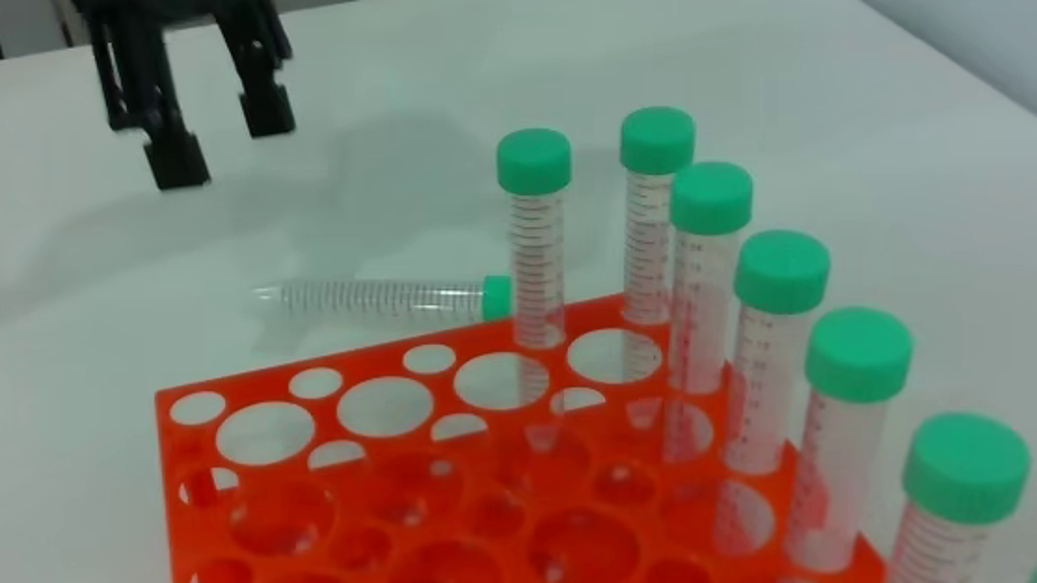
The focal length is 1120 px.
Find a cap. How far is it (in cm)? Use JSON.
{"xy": [969, 460], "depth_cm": 21.2}
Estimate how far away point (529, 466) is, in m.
0.328
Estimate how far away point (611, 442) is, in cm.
32.7
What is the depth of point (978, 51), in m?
0.606
